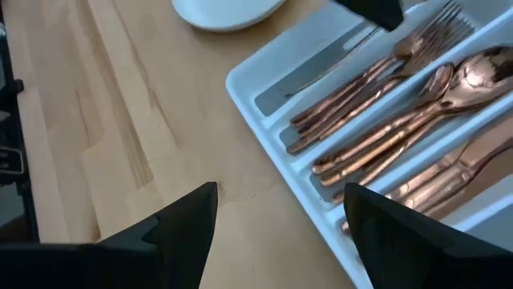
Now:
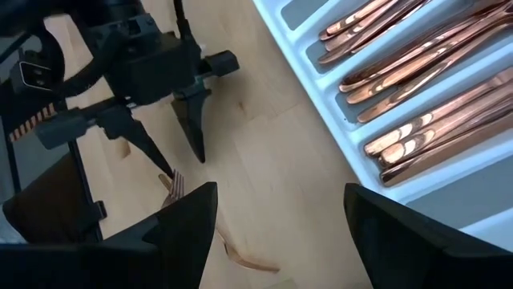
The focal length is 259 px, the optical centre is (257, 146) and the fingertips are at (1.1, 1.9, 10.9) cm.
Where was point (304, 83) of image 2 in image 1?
[278, 165]
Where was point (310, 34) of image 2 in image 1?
[283, 121]
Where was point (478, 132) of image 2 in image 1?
[440, 208]
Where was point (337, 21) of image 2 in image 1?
[305, 110]
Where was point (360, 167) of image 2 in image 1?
[337, 247]
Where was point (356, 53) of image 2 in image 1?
[325, 138]
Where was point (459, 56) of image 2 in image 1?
[408, 144]
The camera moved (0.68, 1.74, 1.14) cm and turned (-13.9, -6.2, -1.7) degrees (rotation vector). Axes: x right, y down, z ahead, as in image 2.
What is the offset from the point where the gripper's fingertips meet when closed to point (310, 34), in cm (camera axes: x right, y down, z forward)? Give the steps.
Match in image 1: (283, 121)
Lens distortion: small
Without the rotation = (283, 121) rotated by (13.9, 6.2, 1.7) degrees = (316, 55)
Parallax in y = 55 - 34 = 21 px
Pixels from centre = 55 - 146 = -91 px
Depth = (focal length · move down - pixels from centre · move ahead) / parallax = (259 · 1.74 - (-91) · 1.14) / 21 = (450.66 - (-103.74)) / 21 = 554.4 / 21 = 26.4 cm
Right of the camera = (x - centre x) · depth / focal length = (310 - 257) · 26.4 / 259 = 5.4 cm
Down from the camera = (y - centre y) · depth / focal length = (34 - 146) · 26.4 / 259 = -11.4 cm
From the fingertips = (right, down, depth) - fingertips = (5.4, -11.4, 26.4) - (1.1, 1.9, 10.9) = (4.3, -13.3, 15.5) cm
Is that point where the fingertips would close? no
